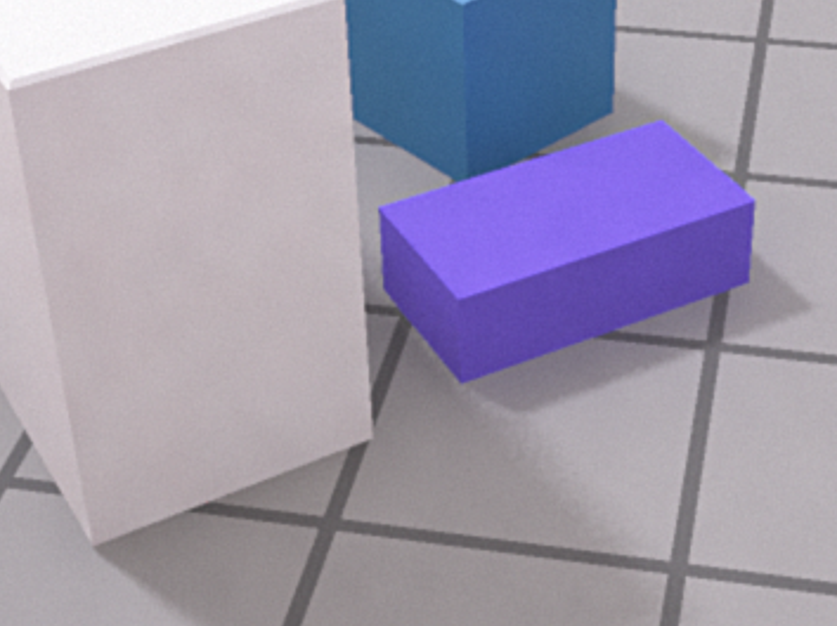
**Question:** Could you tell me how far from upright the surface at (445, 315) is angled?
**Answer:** 0°

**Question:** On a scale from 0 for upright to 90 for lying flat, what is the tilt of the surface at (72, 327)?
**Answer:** 0°

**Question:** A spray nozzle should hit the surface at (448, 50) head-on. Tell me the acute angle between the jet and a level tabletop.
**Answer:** 0°

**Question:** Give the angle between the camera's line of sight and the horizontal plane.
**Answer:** 38°

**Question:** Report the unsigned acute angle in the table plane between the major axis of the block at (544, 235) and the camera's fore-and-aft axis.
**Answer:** 65°

